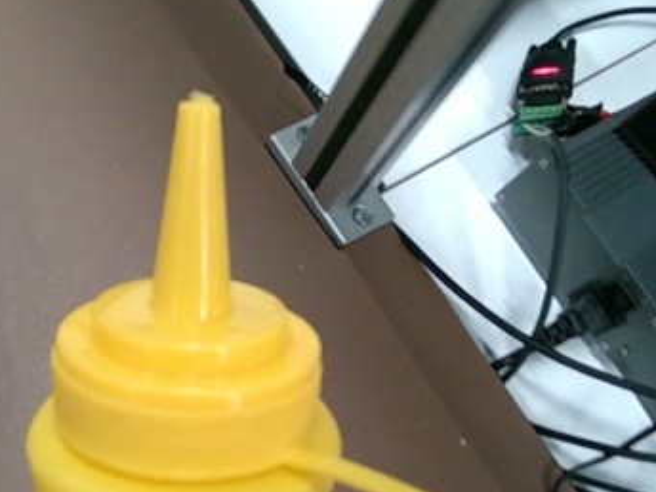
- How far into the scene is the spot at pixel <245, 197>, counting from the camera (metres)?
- 0.426 m
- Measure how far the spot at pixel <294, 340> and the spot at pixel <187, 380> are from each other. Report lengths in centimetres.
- 1.6 cm
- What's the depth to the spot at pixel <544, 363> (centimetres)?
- 45.5 cm
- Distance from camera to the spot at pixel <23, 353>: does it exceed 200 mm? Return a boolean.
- true
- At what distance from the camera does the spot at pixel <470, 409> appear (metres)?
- 0.420 m
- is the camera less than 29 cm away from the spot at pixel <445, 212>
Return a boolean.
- false
